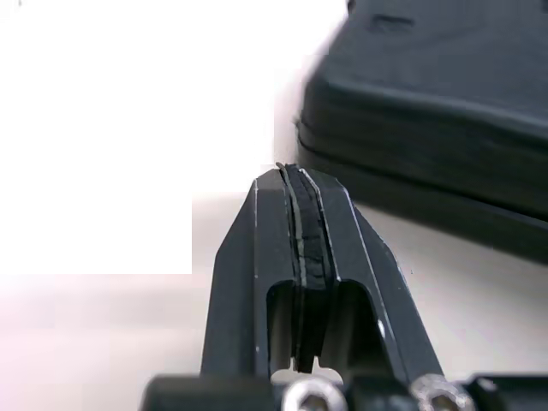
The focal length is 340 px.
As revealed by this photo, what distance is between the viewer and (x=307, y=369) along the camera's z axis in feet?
0.214

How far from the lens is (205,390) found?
51 mm

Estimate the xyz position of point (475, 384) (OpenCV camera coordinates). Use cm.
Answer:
(3.2, 2.8, 5.2)

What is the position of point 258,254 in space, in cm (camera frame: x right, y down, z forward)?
(-0.3, 0.9, 5.9)

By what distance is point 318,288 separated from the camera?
5.7 cm

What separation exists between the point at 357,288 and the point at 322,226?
14 millimetres

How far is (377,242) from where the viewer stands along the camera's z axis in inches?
2.49

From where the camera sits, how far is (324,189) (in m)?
0.072

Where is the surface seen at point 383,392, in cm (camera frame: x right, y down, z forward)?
(1.7, 3.0, 5.3)

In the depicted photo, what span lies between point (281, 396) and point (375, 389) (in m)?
0.015

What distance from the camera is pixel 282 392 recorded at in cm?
5.3

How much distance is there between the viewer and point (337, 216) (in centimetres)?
6.6

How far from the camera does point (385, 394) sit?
2.06 inches

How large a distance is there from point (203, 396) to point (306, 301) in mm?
22

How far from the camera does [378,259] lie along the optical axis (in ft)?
0.198
